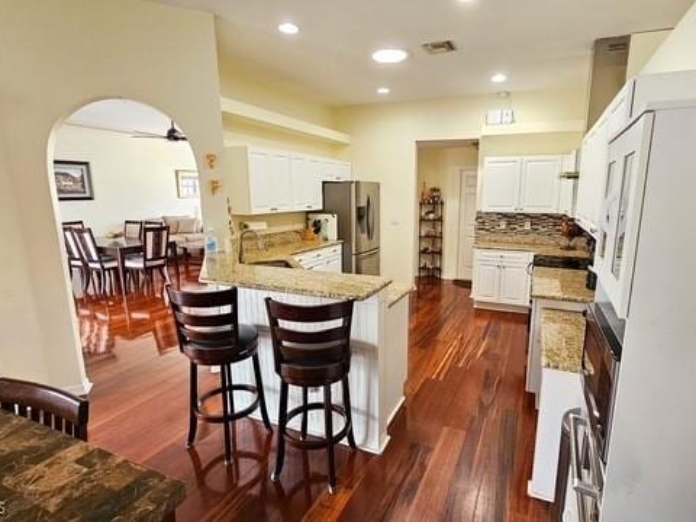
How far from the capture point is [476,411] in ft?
8.98

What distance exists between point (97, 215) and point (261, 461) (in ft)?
23.2

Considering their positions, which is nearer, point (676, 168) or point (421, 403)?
point (676, 168)

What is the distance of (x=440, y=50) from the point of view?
11.6ft

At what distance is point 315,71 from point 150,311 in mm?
3748

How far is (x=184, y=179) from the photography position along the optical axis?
9349mm

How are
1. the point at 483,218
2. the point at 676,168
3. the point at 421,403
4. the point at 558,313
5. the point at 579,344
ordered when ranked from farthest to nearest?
the point at 483,218
the point at 421,403
the point at 558,313
the point at 579,344
the point at 676,168

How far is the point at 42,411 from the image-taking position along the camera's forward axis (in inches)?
53.4

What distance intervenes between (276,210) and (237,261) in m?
1.54

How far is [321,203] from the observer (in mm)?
5517

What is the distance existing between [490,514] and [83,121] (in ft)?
26.6

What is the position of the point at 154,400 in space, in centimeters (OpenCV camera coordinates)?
(-147, 107, 307)

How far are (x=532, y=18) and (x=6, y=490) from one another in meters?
3.83

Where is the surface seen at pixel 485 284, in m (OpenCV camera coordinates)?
(1.88, 0.32, 4.98)

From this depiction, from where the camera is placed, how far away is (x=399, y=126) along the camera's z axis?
18.9ft

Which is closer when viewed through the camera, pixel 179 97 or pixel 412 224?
pixel 179 97

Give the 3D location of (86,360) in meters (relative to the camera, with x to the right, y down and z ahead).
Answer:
(-2.44, 0.94, 3.84)

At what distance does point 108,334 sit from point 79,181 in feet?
13.7

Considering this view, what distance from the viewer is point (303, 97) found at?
18.0 ft

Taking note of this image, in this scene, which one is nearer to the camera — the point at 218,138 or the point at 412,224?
the point at 218,138

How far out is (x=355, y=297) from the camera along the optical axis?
206 centimetres

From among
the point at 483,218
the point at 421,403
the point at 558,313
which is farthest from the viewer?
the point at 483,218

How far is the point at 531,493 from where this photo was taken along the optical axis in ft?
6.33
